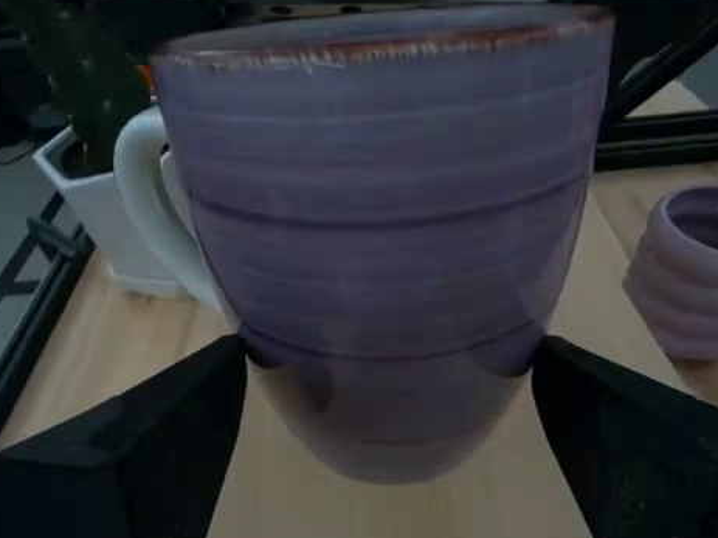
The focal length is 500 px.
1. please estimate depth for the spot at pixel column 194, row 196
approximately 8.4 cm
2. Estimate the distance from the camera to the spot at pixel column 296, row 417.
approximately 10.8 cm
3. How far from the camera would you say the spot at pixel column 670, row 428 is?
approximately 6.7 cm
4. the depth at the spot at pixel column 89, row 269?
approximately 50.8 cm
5. Please report the distance between the lens and the spot at pixel column 36, row 41.
approximately 33.9 cm
6. How far does the spot at pixel column 614, row 470 lie from the point of view of this shot?
approximately 7.9 cm
7. Distance from the spot at pixel column 36, row 41 to the spot at pixel column 670, row 428?
approximately 41.8 cm
